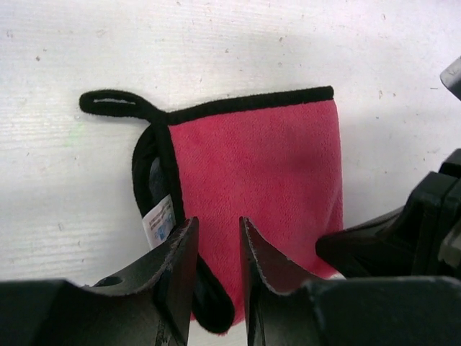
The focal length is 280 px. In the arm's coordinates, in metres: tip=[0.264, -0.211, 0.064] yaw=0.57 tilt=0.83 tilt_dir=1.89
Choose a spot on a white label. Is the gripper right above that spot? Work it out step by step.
White label: pixel (159, 221)
Spot straight below the gripper: (206, 210)
Error right in the picture ≈ -0.031 m
Error up in the picture ≈ -0.004 m
Picture right, in the arm's axes = (cos(yaw), sin(yaw)) = (cos(0.57), sin(0.57)) = (0.842, 0.540)
Picture up, in the arm's axes = (-sin(yaw), cos(yaw)) = (-0.540, 0.842)
Move = error right · picture right + error up · picture up = -0.031 · (0.842, 0.540) + (-0.004) · (-0.540, 0.842) = (-0.024, -0.020) m
New position = tip + move = (0.264, -0.211) + (-0.024, -0.020) = (0.240, -0.231) m
Distance to move = √((-0.024)² + (-0.020)²) = 0.031 m
Lined up (within 0.02 m)? 0.031 ≥ 0.02, so no
